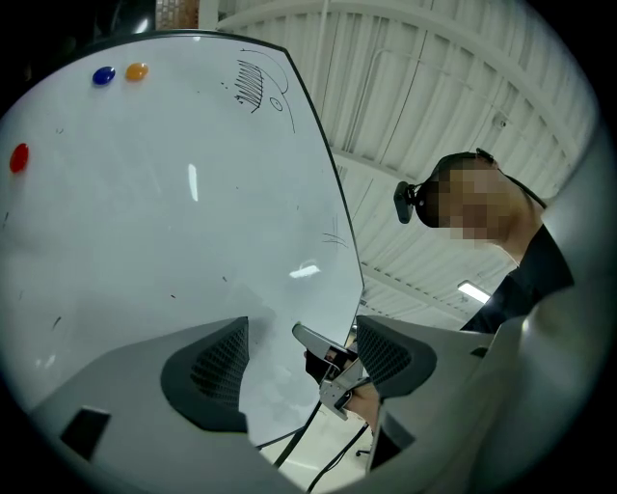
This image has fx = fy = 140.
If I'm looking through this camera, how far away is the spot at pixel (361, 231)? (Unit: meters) Somewhere near 2.177 meters.
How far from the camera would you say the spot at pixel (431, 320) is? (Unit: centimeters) Depth: 292.2 centimeters.
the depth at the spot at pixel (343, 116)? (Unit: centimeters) Roughly 115.2 centimeters.
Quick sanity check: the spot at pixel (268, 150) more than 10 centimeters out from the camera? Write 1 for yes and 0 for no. 1
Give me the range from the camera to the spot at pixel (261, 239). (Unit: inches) Somewhere near 9.7 inches.
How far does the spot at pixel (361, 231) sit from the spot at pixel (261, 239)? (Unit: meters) I'd say 2.148 meters.
